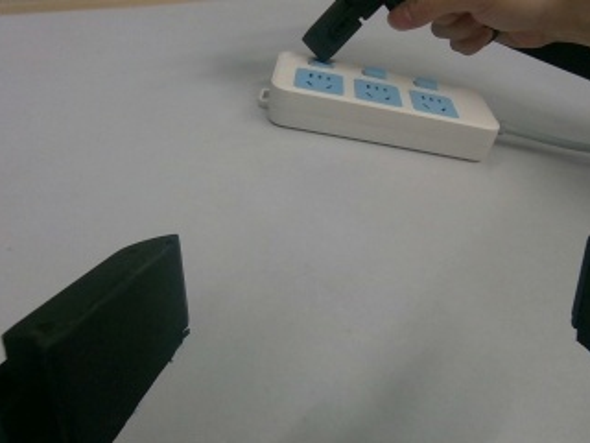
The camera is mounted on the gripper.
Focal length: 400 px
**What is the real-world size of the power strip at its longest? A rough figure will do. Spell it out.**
Sixteen centimetres.

